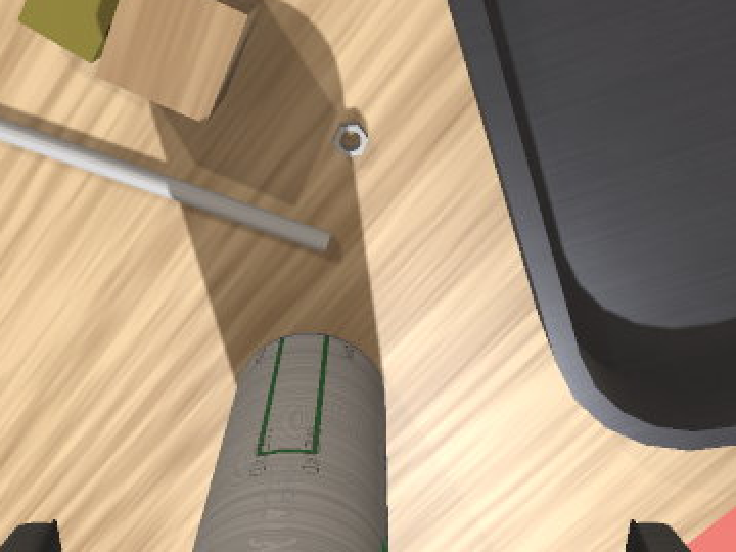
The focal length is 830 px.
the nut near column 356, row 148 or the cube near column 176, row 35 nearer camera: The cube.
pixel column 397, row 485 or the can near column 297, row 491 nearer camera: The can near column 297, row 491.
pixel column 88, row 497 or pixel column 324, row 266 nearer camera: Pixel column 324, row 266.
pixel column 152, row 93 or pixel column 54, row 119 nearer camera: Pixel column 152, row 93.
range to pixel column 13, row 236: 275 millimeters.
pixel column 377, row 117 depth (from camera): 257 millimeters.
